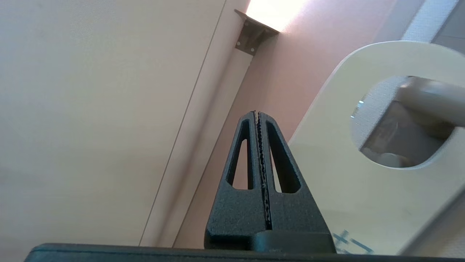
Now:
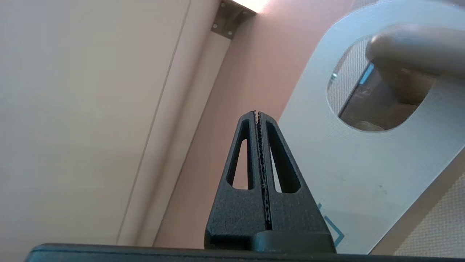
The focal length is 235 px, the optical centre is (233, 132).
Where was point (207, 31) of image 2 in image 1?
[231, 49]
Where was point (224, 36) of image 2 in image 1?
[247, 53]
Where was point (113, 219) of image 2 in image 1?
[137, 222]
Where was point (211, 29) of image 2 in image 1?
[235, 46]
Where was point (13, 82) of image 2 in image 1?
[61, 95]
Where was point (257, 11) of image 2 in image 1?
[279, 31]
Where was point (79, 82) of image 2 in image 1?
[115, 96]
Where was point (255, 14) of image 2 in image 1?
[278, 33]
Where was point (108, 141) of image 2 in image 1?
[137, 149]
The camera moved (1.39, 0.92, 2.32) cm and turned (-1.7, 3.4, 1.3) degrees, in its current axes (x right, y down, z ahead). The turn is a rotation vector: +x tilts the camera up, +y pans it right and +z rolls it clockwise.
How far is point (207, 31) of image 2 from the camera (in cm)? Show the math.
In image 1: (231, 49)
Lens distortion: small
With the camera's turn undone = (231, 49) rotated by (1.7, -3.4, -1.3) degrees = (215, 41)
Parallax in y = 41 − 31 = 10 px
Pixels from centre = 41 − 132 = -91 px
Depth = (focal length × move down − pixels from centre × move ahead) / parallax = (235 × 0.92 − (-91) × 2.32) / 10 = (216.2 − (-211.12)) / 10 = 427.32 / 10 = 42.7 cm
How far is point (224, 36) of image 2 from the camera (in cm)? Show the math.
In image 1: (247, 53)
Lens distortion: small
With the camera's turn undone = (247, 53) rotated by (1.7, -3.4, -1.3) degrees = (231, 45)
Parallax in y = 45 − 36 = 9 px, too small to triangulate
Depth ≈ 48.5 cm
